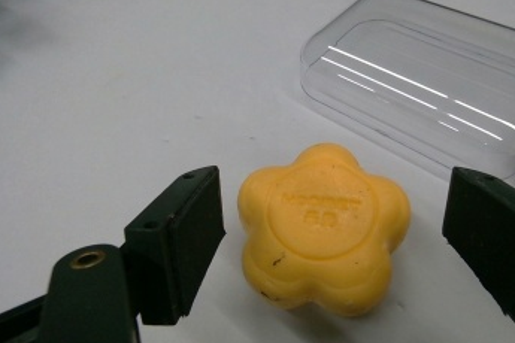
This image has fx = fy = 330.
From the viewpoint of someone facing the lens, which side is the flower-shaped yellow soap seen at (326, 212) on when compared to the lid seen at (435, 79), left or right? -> right
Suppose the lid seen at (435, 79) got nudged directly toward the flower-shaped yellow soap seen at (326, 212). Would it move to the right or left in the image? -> left
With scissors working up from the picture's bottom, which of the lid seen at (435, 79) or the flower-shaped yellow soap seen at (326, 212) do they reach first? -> the flower-shaped yellow soap
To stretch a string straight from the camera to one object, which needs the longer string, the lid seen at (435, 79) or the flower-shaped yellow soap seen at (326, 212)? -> the lid
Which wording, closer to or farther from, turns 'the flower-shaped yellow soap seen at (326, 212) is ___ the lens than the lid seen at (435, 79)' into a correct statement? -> closer to
